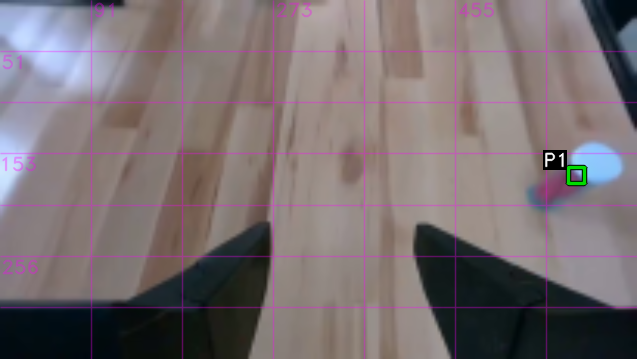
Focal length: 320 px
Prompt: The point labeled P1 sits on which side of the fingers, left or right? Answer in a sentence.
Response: In this image, the point labeled P1 sits on the gripper's right.

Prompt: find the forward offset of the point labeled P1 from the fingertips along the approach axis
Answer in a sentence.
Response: Along the gripper's pointing direction, the point labeled P1 lies ahead of the fingertips by 10.2 cm.

